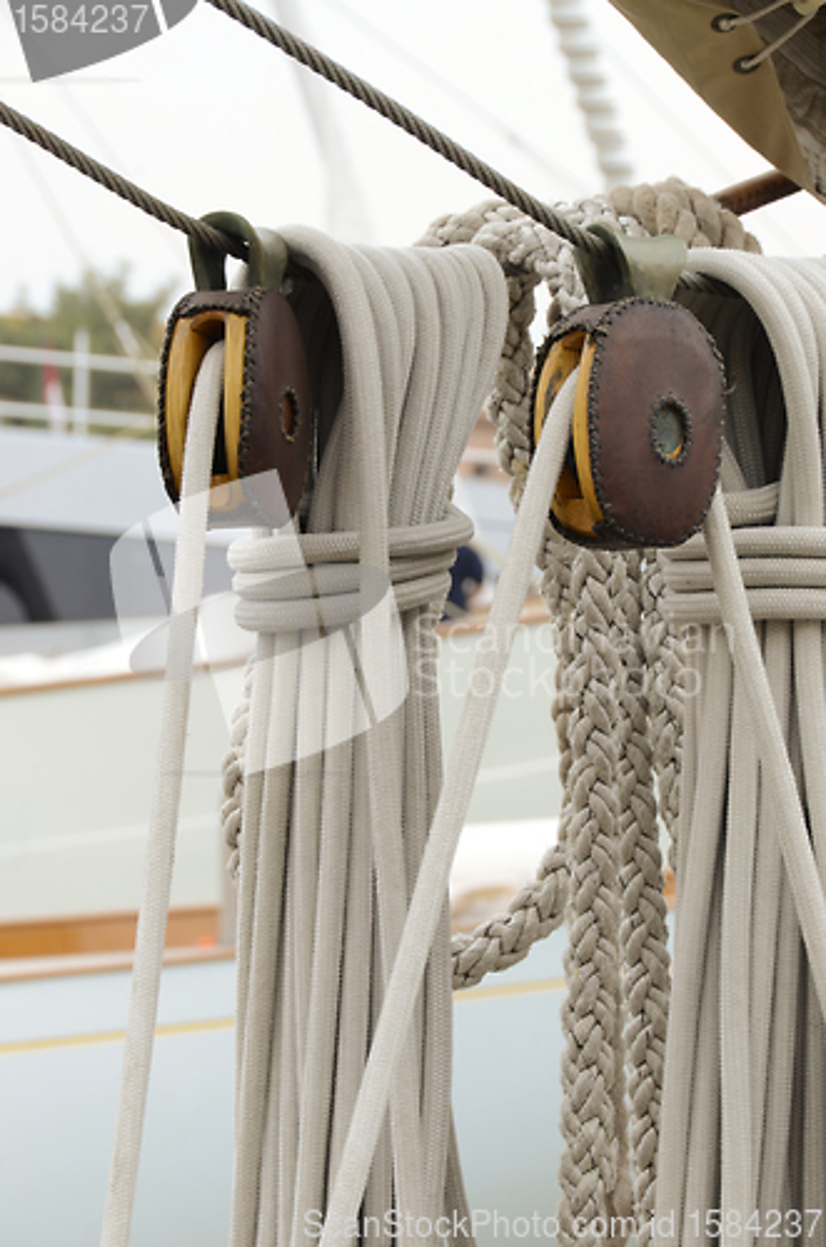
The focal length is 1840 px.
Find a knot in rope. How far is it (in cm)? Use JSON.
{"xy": [340, 574], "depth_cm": 114.2}
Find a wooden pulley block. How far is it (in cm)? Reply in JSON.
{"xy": [248, 385], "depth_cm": 102.6}
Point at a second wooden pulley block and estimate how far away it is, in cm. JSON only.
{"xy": [635, 422], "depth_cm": 104.8}
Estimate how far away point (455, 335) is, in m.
1.18
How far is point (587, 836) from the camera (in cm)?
154.0
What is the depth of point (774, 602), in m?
1.16
